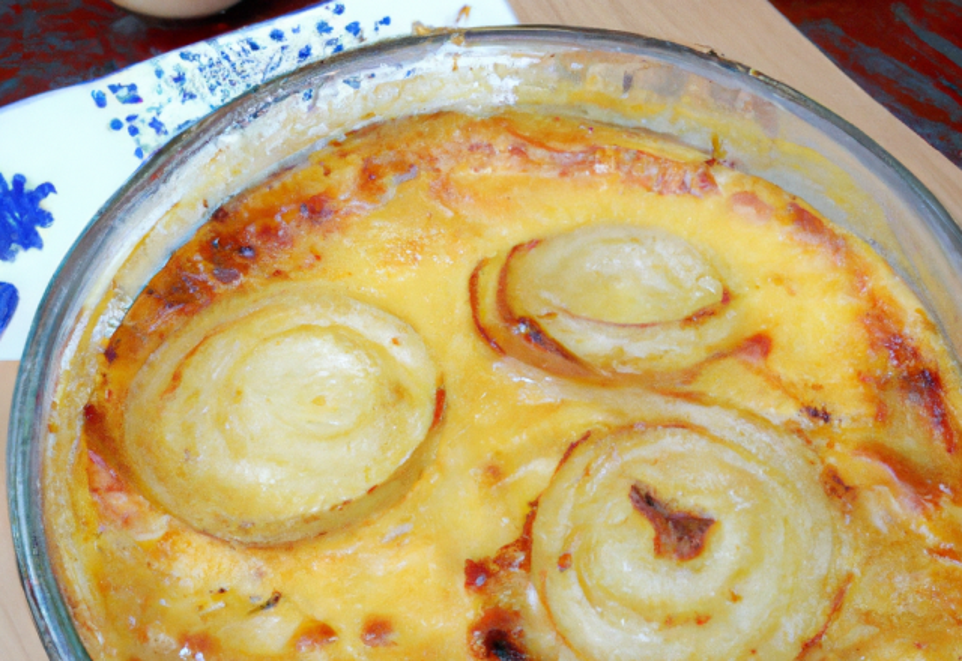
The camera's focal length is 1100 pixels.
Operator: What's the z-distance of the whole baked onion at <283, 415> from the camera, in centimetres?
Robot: 25.1 cm
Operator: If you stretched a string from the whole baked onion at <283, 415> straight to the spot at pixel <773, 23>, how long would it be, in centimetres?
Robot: 18.2 cm
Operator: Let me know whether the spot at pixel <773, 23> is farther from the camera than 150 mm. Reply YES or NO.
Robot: YES
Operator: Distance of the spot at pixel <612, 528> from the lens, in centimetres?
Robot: 24.8 cm
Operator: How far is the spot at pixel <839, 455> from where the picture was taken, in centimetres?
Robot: 25.0 cm
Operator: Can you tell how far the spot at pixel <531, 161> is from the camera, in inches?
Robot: 10.1 in
